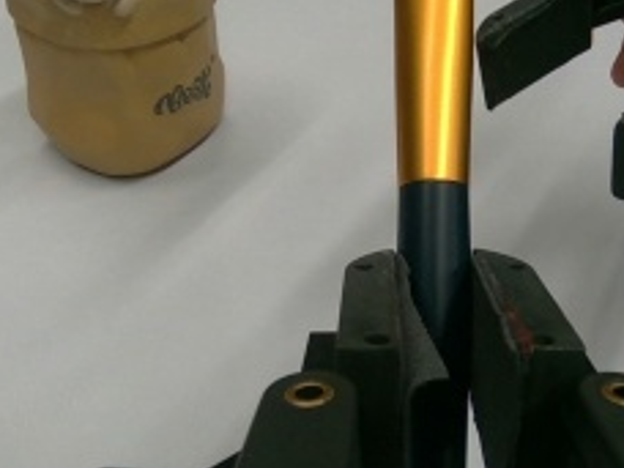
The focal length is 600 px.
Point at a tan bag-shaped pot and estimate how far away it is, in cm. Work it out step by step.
Pixel: (127, 75)
Edges: (26, 60), (220, 60)
Span in pixels = 220 - 26 = 194 px
Real span ≈ 7.6 cm
Depth = focal length * real span / span in pixels = 600 * 7.6 / 194 = 23.5 cm
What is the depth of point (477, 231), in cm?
26.9
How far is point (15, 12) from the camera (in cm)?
21.8
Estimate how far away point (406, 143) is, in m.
0.09
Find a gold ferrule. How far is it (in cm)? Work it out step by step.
Pixel: (420, 99)
Edges: (398, 65), (469, 65)
Span in pixels = 469 - 398 = 71 px
Real span ≈ 1.1 cm
Depth = focal length * real span / span in pixels = 600 * 1.1 / 71 = 9.3 cm
